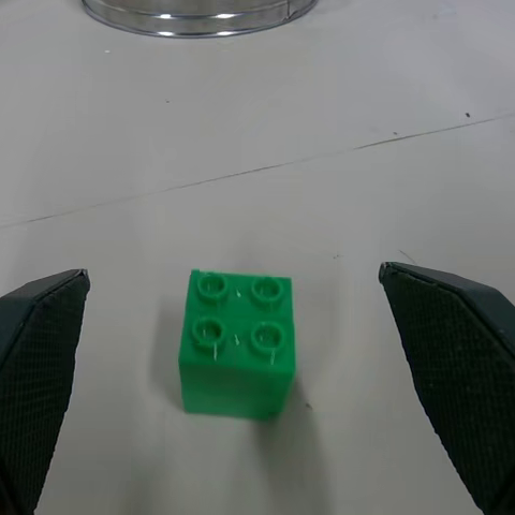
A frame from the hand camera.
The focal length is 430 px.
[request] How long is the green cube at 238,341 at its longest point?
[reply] 4.9 centimeters
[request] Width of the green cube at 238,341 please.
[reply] 3.2 centimeters
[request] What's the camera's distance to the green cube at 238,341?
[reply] 12.2 centimeters
